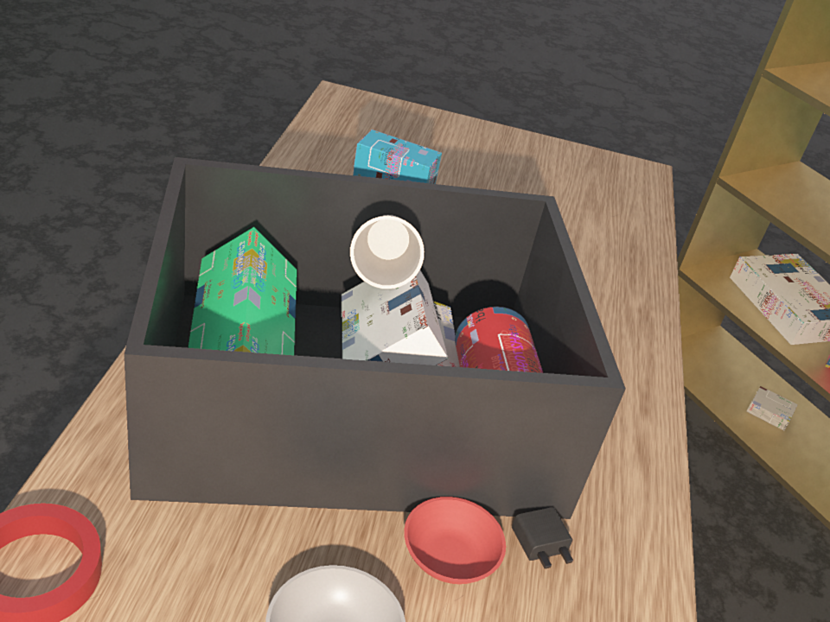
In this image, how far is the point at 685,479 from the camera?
0.917 m

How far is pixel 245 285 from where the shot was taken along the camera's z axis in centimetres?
84.1

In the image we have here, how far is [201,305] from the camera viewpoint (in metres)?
0.865

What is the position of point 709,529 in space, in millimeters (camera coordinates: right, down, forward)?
(571, 424, 1758)

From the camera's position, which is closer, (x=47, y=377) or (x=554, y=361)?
(x=554, y=361)

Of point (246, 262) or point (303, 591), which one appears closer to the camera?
point (303, 591)

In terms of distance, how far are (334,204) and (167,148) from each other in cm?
173.1

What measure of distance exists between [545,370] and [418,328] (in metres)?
0.214

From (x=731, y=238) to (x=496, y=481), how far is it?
4.668 ft

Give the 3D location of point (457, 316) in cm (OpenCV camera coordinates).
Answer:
(5.0, 0.7, 106.0)

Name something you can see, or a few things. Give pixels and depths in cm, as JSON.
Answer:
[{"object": "cup", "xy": [386, 252], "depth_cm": 93.9}, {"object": "box", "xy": [392, 324], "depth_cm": 79.8}]

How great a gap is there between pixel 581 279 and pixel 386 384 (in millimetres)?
245

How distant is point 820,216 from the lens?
1798mm

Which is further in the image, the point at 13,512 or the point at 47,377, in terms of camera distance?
the point at 47,377

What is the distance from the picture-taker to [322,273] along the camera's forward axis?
1006 mm

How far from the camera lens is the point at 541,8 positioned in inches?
156.54

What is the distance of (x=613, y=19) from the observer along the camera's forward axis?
4.017 meters

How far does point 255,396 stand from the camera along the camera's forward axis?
721 millimetres
